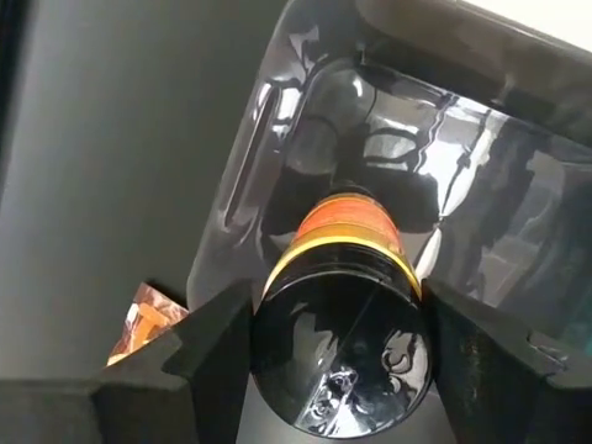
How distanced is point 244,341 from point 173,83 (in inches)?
6.60

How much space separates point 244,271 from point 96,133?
11.3 centimetres

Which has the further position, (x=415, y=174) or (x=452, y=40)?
(x=415, y=174)

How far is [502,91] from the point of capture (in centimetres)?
18.8

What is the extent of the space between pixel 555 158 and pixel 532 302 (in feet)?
0.257

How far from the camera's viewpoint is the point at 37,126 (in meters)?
0.226

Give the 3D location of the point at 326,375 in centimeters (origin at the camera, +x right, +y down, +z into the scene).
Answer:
(0.7, 3.5, 9.0)

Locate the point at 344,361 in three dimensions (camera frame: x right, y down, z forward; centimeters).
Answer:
(1.1, 3.2, 9.0)

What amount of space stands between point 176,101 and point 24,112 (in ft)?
0.295

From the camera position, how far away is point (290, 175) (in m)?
0.210

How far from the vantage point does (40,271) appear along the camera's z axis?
0.794ft

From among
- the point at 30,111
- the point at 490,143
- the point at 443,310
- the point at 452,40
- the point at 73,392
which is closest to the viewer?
the point at 73,392

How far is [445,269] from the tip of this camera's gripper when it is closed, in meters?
0.129

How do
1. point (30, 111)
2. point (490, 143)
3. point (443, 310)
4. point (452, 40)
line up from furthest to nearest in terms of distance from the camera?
point (30, 111)
point (490, 143)
point (452, 40)
point (443, 310)

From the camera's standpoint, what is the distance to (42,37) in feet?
0.712

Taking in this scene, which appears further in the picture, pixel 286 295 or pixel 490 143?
pixel 490 143

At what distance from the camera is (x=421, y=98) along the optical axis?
0.657 feet

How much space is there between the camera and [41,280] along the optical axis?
243 mm

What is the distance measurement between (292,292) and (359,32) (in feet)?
0.448

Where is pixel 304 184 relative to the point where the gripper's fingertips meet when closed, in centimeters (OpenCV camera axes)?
(-0.7, -4.0, 10.1)

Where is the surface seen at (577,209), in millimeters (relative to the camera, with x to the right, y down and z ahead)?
(147, -7, 204)

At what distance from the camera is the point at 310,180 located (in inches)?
8.23

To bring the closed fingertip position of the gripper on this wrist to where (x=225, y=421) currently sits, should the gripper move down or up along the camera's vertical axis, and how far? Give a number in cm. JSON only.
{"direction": "down", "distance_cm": 2.0}

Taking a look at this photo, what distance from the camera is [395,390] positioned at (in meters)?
0.088

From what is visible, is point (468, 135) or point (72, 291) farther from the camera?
point (72, 291)

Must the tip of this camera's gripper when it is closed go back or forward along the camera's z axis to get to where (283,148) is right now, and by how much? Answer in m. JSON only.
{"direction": "forward", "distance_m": 0.096}

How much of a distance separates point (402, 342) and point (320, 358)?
19 millimetres
